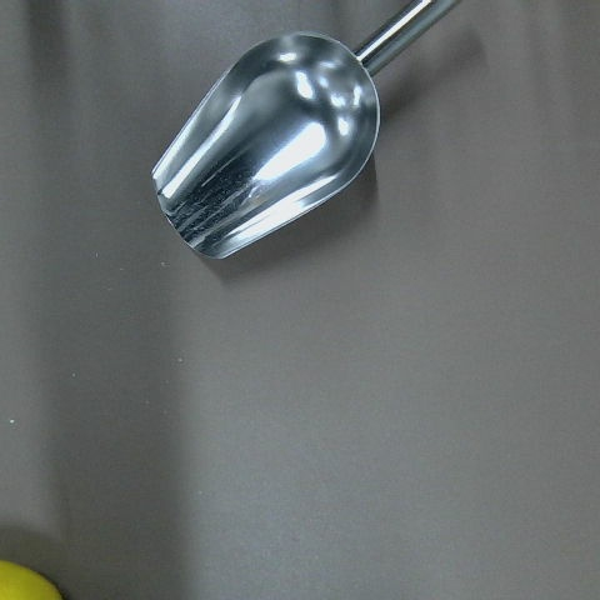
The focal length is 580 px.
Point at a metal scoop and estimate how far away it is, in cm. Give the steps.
Location: (271, 138)
Edges: (246, 53), (367, 163)
Size in pixels = √((367 − 246)² + (163 − 53)²) = 164 px
Real size ≈ 9.4 cm
Depth = focal length × real size ÷ size in pixels = 580 × 9.4 ÷ 164 = 33.2 cm
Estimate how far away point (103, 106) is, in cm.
37.5
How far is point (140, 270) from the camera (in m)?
0.375
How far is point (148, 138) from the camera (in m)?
0.374
